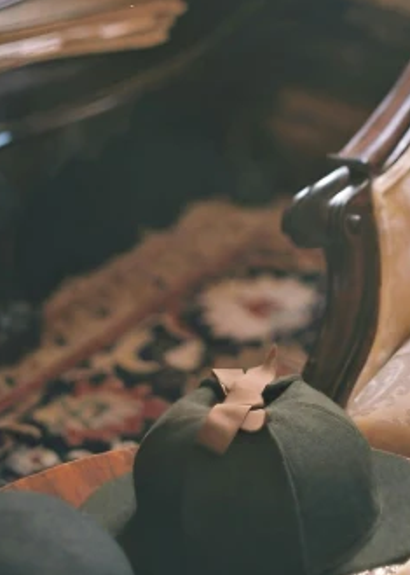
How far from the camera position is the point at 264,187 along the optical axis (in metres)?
2.82

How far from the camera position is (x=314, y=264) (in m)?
2.61

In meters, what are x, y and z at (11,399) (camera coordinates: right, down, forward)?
(-0.28, 0.16, 2.29)

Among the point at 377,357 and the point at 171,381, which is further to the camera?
the point at 171,381

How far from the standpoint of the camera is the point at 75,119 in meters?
2.27

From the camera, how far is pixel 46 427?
222 centimetres

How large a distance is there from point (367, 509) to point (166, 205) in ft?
5.22

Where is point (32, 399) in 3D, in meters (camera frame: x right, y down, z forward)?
(-0.25, 0.16, 2.29)

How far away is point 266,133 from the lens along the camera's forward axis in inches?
113

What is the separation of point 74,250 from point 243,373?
1.39m

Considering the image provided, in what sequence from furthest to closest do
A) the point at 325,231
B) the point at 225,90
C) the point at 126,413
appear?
the point at 225,90
the point at 126,413
the point at 325,231

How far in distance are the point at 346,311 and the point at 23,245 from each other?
113 cm

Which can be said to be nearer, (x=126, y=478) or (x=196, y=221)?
(x=126, y=478)

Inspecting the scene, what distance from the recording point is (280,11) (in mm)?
2748

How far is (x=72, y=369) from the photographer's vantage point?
2358 millimetres

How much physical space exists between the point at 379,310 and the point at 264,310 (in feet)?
2.93

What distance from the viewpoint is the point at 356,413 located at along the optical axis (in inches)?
60.5

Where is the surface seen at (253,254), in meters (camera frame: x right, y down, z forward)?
(0.08, -0.06, 2.64)

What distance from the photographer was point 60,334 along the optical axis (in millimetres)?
2444

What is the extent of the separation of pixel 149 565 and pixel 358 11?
166cm

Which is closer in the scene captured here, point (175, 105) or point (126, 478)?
point (126, 478)

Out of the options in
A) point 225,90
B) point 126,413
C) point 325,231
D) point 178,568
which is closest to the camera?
point 178,568

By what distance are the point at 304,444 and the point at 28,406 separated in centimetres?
112
